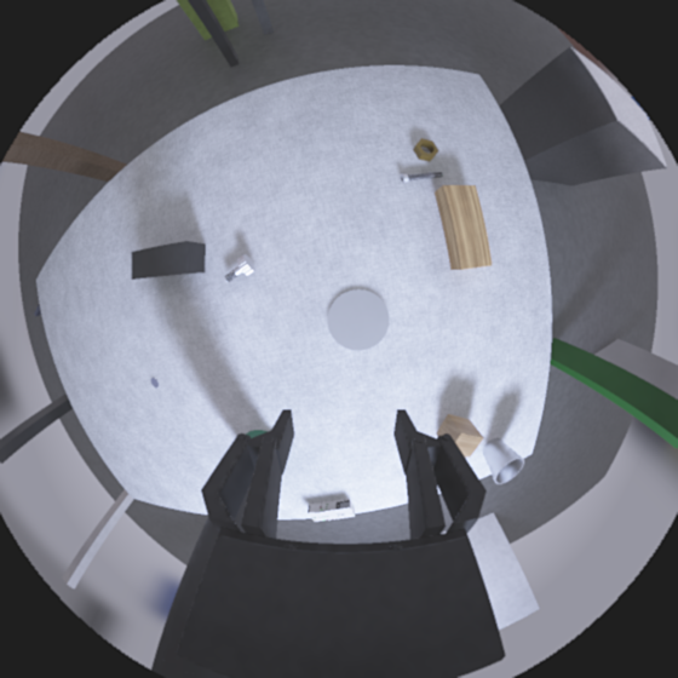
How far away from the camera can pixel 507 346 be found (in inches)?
13.68

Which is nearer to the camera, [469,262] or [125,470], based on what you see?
[469,262]

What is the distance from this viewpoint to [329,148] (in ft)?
0.877

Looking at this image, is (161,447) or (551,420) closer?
(161,447)

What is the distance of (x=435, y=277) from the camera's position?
319mm

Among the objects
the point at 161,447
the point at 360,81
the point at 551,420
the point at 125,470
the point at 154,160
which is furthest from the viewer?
the point at 551,420

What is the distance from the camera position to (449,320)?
1.103ft

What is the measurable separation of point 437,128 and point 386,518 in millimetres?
2394

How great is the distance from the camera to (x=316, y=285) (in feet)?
1.065

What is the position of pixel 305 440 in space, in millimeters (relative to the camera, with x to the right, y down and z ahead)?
(-60, 182, 397)

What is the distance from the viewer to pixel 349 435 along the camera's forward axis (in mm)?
393

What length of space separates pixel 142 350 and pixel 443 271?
558mm

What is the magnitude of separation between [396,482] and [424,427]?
153 millimetres

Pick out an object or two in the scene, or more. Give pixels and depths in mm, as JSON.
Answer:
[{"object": "cup", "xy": [500, 458], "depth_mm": 345}, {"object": "block", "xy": [464, 227], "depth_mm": 264}, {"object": "coaster", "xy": [358, 320], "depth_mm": 334}, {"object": "bolt", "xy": [243, 266], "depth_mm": 290}, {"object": "nut", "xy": [426, 145], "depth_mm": 256}]

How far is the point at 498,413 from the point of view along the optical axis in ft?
1.265

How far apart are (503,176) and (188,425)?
2.483 feet

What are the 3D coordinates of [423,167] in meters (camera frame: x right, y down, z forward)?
(0.125, -0.255, 0.273)

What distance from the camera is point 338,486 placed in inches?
17.03
